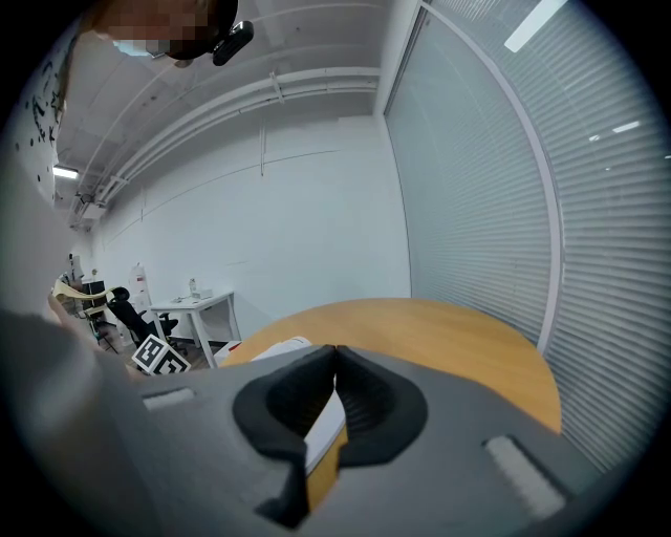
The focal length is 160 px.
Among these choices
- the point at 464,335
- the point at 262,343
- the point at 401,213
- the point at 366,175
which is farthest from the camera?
the point at 366,175

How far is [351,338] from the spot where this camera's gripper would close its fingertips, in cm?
46.9

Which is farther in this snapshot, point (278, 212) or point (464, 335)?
point (278, 212)

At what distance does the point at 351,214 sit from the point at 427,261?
0.903 meters

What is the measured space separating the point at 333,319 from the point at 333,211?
121.3 centimetres

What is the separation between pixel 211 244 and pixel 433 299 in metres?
2.363

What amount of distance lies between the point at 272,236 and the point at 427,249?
1.480 metres

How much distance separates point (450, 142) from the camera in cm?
58.2

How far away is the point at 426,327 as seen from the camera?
20.20 inches

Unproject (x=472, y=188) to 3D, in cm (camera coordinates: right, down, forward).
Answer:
(61.6, -36.4, 54.4)

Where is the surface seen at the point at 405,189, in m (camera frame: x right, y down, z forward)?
(0.581, -0.673, 1.209)

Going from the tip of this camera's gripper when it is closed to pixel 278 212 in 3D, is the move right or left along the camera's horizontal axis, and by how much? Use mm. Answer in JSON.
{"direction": "left", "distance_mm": 628}

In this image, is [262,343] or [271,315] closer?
[262,343]

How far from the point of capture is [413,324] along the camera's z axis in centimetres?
55.6

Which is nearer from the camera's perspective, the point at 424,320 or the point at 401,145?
the point at 424,320

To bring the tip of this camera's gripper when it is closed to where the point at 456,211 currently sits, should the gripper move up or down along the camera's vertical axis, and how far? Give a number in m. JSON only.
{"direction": "up", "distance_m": 0.349}

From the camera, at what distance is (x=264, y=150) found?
153.5cm

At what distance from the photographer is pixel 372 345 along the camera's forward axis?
46.7 cm

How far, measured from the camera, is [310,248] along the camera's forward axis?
5.343 ft

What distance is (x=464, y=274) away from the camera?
683mm

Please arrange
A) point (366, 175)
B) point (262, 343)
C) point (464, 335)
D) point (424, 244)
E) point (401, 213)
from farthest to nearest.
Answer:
point (366, 175) > point (401, 213) > point (424, 244) > point (262, 343) > point (464, 335)

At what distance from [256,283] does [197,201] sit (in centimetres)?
139.5

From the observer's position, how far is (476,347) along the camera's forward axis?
0.336m

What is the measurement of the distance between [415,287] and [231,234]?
6.600ft

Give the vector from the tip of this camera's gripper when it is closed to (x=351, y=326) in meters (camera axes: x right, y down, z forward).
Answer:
(0.067, 0.187, 0.514)

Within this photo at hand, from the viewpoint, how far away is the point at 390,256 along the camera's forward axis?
5.335 ft

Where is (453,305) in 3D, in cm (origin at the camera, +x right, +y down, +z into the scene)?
(55.6, 18.1, 64.6)
